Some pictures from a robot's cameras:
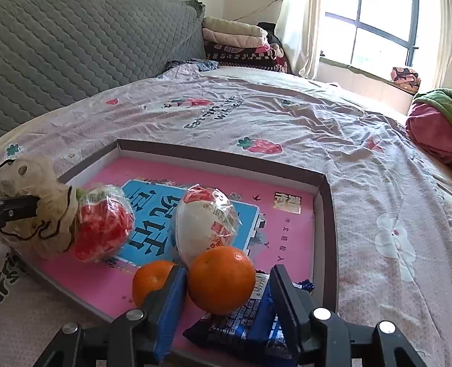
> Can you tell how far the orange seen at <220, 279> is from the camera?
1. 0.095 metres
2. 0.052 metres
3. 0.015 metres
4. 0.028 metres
1
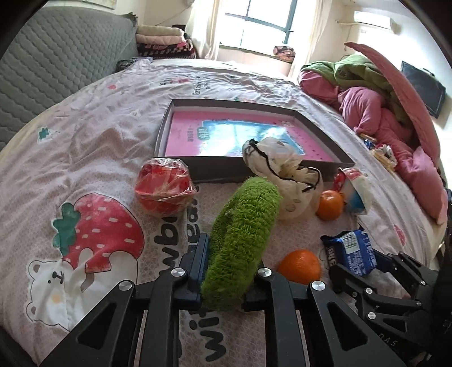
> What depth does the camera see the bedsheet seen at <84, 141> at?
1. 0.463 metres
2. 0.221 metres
2
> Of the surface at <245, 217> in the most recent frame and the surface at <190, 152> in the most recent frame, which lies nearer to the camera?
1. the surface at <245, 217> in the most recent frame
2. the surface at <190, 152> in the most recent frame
1
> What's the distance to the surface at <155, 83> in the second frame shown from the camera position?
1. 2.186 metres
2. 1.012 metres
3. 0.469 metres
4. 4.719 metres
3
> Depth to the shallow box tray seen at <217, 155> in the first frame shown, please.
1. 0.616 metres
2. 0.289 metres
2
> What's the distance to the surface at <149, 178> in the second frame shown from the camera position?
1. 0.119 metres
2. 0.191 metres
1
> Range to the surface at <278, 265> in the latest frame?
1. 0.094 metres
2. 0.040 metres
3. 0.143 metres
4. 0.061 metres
3
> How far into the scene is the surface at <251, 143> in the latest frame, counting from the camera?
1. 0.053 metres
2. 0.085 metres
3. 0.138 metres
3
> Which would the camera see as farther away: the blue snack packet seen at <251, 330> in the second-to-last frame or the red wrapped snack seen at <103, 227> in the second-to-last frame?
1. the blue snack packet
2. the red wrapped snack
2
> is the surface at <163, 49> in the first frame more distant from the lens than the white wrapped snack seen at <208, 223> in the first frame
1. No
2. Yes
2
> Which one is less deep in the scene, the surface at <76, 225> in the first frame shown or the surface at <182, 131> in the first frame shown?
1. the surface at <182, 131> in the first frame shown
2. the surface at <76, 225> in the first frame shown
2
